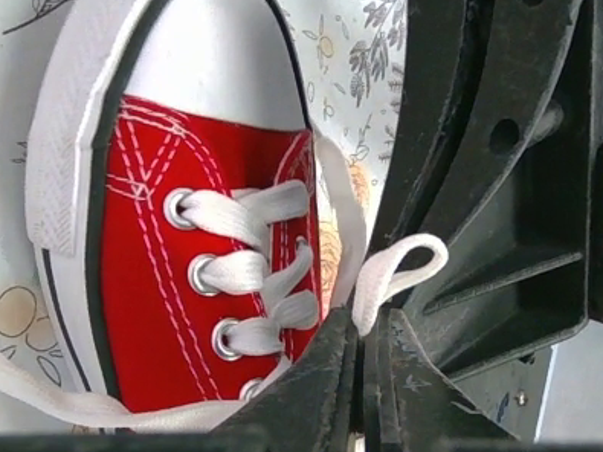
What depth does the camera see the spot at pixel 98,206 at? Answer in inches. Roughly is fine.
6 inches
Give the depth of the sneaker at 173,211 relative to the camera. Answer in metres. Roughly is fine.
0.16 metres
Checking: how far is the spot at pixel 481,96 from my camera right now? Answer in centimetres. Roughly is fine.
16 centimetres
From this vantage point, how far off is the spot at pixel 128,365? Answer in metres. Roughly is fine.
0.16 metres
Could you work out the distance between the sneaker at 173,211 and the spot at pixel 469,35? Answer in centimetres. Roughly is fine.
8 centimetres
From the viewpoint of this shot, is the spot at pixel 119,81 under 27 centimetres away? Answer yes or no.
Yes
